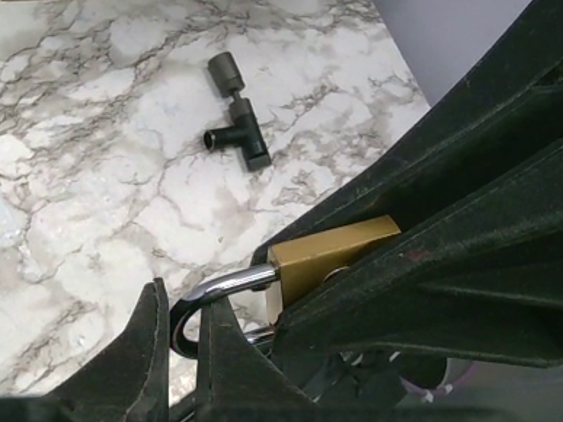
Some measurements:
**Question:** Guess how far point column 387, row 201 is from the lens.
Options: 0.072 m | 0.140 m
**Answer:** 0.140 m

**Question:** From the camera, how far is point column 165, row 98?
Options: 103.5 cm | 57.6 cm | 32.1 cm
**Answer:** 57.6 cm

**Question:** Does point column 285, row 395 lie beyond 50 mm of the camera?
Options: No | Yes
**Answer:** Yes

